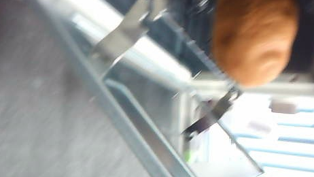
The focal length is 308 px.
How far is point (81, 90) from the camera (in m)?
0.28
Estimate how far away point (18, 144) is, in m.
0.22
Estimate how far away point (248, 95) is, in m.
0.37
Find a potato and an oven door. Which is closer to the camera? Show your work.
Potato: pixel (253, 26), depth ≈ 21.9 cm
Oven door: pixel (150, 150), depth ≈ 12.8 cm
Depths: 12.8 < 21.9
Closer: oven door
